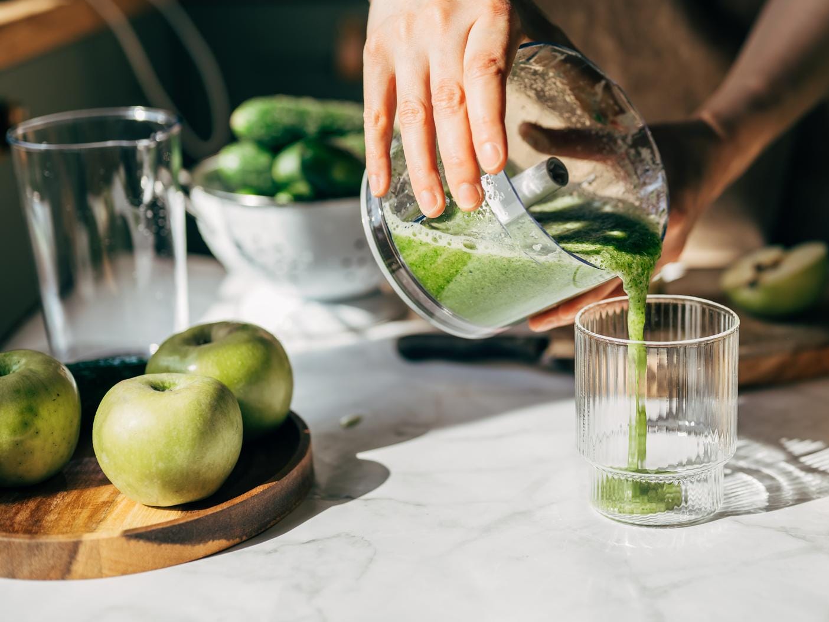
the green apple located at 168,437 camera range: 31.6 inches
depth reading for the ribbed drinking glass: 33.0 inches
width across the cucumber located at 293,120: 1.3 inches
